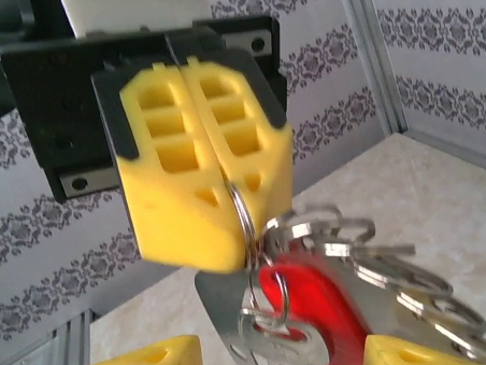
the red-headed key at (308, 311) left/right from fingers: 6 millimeters to the right.
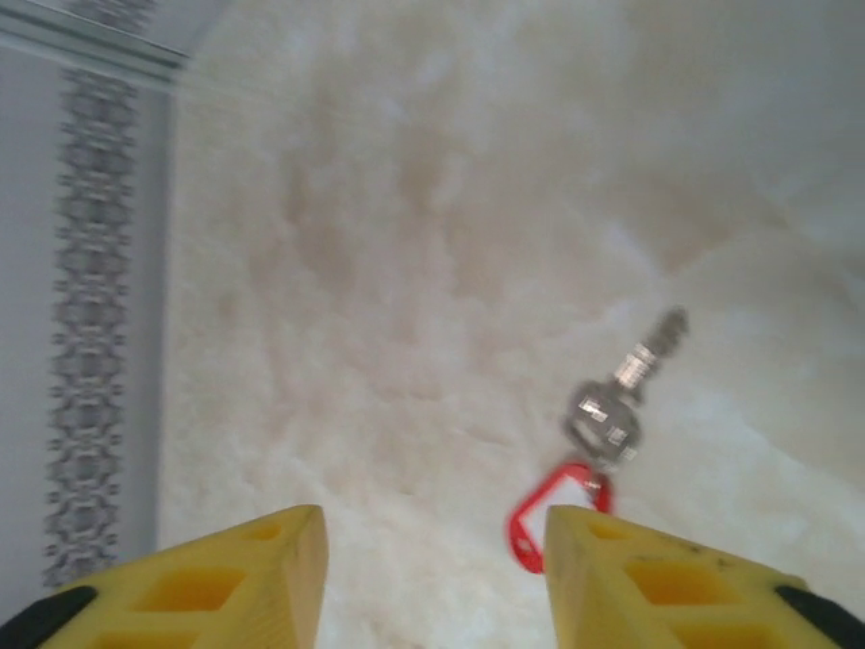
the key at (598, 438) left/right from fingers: 51 millimeters to the right.
